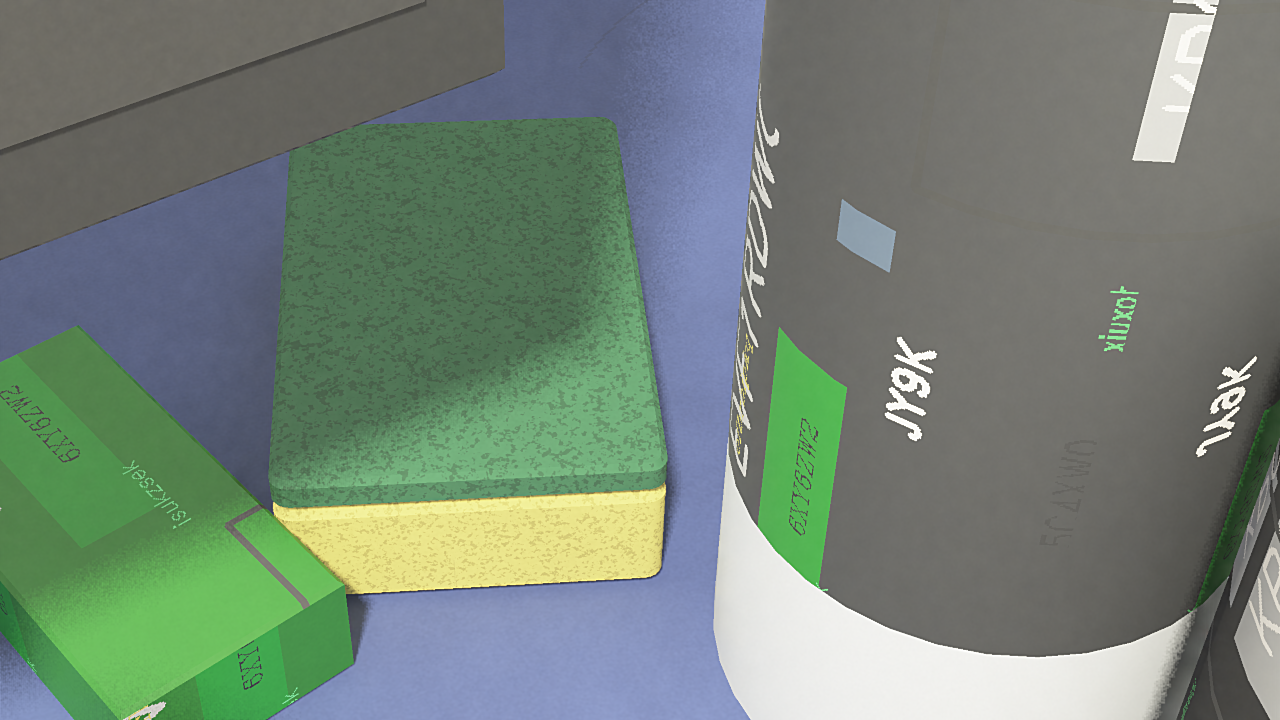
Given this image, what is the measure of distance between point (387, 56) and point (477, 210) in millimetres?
157

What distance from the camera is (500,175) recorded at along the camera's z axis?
0.34m

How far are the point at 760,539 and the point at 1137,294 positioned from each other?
76 millimetres

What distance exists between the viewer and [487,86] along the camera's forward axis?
0.41 meters

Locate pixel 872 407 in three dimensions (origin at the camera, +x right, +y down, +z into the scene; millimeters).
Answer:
(28, 6, 226)

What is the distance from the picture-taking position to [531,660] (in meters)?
0.29

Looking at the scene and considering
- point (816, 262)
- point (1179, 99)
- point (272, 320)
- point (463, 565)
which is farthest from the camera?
point (272, 320)

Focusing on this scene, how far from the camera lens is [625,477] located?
0.29 metres

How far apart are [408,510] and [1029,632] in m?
0.10

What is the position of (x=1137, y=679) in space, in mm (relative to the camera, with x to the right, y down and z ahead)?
(68, 44, 256)

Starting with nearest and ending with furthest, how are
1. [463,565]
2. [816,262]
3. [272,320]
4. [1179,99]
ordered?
1. [1179,99]
2. [816,262]
3. [463,565]
4. [272,320]

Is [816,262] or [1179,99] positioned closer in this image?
[1179,99]

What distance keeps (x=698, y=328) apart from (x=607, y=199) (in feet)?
0.11

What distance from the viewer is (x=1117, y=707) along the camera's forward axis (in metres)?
0.26

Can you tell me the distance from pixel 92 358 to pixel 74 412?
0.043ft

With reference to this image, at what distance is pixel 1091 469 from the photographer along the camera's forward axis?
0.22 meters

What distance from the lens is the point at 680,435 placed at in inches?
13.03

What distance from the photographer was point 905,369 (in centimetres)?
21.9

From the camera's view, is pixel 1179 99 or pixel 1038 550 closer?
pixel 1179 99

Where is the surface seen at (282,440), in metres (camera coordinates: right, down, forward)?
(-0.055, 0.012, 0.288)

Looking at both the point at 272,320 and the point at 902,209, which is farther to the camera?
the point at 272,320

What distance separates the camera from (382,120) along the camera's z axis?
399mm

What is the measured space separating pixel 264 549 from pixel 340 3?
132 millimetres
